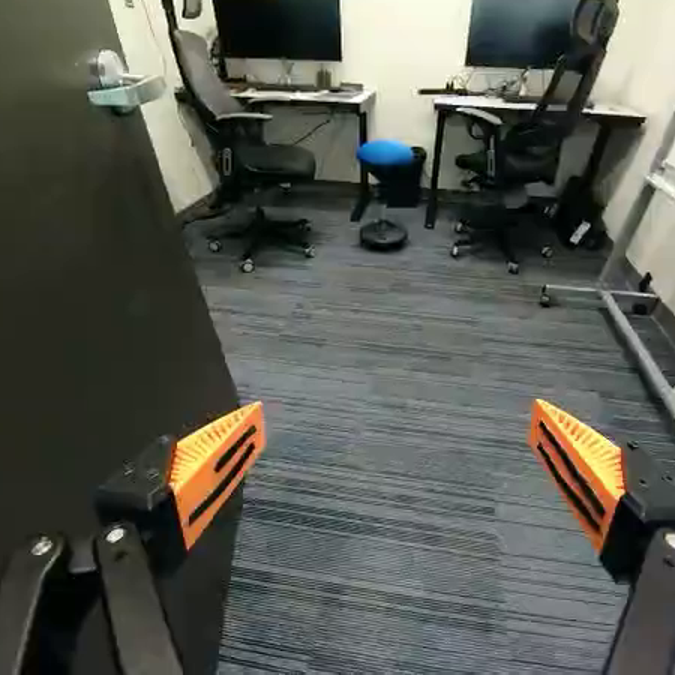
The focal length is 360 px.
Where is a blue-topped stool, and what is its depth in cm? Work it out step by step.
Position in the image: (396, 164)
Edge pixels: (391, 140), (391, 249)
Apparent size = 249 - 140 = 109 px
Real size ≈ 60.6 cm
Distance = focal length × real size / apparent size = 360 × 60.6 / 109 = 200.1 cm
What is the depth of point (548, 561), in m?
0.945
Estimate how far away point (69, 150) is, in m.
0.492
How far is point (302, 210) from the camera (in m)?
2.729
